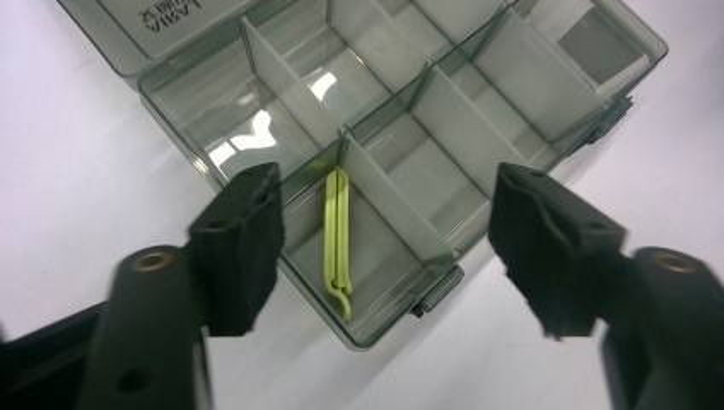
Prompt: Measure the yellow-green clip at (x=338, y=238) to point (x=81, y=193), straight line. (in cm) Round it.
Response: 12

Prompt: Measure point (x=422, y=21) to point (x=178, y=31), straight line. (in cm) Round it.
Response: 13

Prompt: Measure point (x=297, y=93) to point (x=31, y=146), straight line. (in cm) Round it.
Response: 12

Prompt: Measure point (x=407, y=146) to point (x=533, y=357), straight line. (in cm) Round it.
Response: 12

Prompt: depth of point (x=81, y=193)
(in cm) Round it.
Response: 16

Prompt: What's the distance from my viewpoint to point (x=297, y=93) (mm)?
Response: 153

